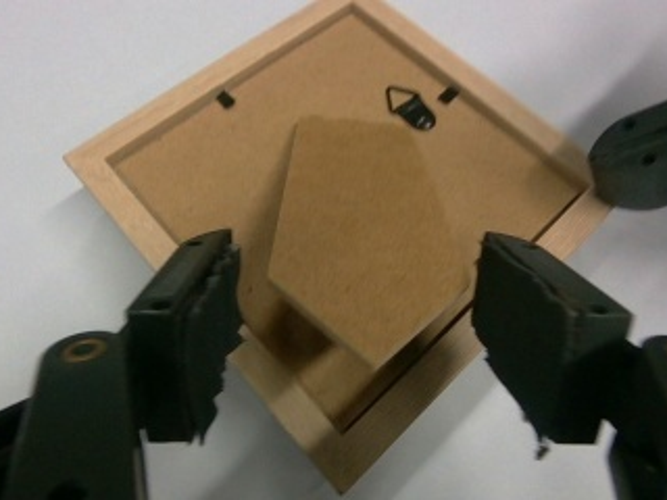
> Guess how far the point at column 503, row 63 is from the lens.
19.7 cm
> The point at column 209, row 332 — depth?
7.6 cm
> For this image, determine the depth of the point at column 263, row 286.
12.2 cm
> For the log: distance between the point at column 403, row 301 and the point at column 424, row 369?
2.3 cm
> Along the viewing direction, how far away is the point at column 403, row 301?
10.1 cm
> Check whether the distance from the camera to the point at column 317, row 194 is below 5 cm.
Nope
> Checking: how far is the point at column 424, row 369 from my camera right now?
11.3 cm
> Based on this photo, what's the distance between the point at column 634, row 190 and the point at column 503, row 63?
10.1 cm
